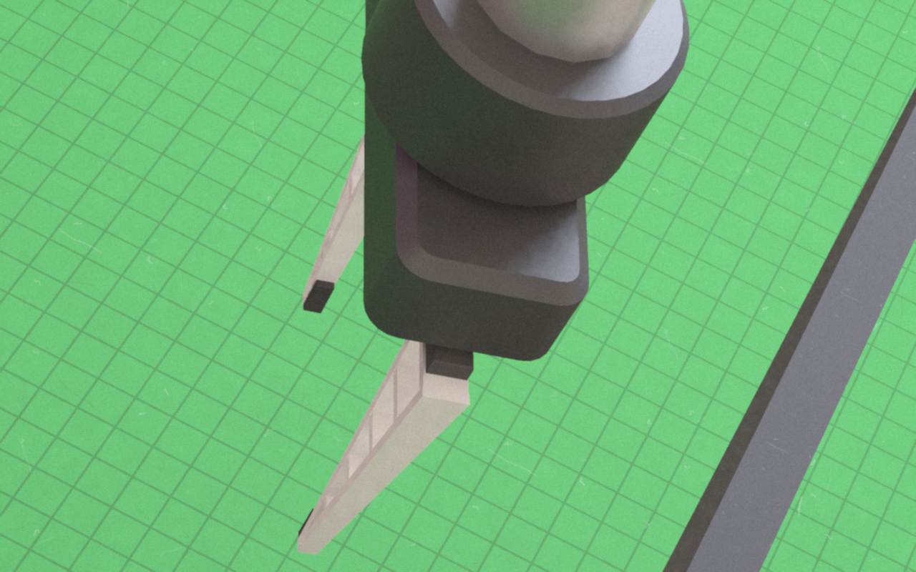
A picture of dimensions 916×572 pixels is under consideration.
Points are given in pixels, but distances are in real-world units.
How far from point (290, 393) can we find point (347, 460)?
3.751 ft

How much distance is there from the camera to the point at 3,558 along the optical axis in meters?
1.802

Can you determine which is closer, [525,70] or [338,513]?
[525,70]

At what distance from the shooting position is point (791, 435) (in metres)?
0.933

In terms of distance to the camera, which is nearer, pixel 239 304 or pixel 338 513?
pixel 338 513

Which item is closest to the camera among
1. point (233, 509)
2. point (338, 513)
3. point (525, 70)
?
point (525, 70)

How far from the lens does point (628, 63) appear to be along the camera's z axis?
2.283 ft

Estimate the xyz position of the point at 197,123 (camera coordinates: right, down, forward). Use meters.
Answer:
(-0.184, -0.115, 2.057)

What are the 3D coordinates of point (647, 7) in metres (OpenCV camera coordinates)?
(0.045, -0.066, 0.688)

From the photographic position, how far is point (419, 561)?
6.139ft

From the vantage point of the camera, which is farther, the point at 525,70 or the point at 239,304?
the point at 239,304

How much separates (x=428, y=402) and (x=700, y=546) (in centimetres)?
19.6

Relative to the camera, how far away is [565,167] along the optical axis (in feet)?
2.302

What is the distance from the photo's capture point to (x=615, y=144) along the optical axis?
0.703 m

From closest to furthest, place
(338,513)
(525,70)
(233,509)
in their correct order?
(525,70), (338,513), (233,509)

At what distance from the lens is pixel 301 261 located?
2.001m

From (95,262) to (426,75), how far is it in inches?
50.85

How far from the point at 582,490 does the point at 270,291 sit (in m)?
0.252

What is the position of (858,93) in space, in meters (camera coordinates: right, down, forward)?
(0.305, -0.147, 2.227)

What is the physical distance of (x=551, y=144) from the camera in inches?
27.24

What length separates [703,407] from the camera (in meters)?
2.002

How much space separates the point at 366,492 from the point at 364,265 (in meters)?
0.084

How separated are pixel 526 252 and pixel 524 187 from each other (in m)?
0.016
